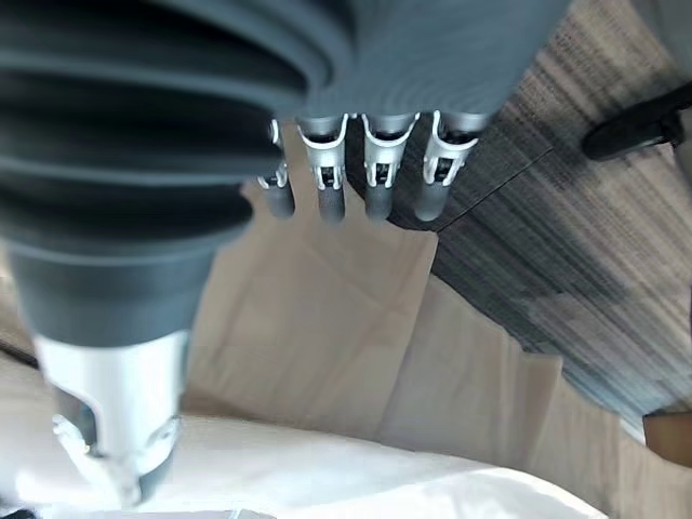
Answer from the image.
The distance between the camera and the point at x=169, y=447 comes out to 93 mm.
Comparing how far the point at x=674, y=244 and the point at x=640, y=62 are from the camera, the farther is the point at x=674, y=244.
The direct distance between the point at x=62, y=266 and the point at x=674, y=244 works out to 865 mm.
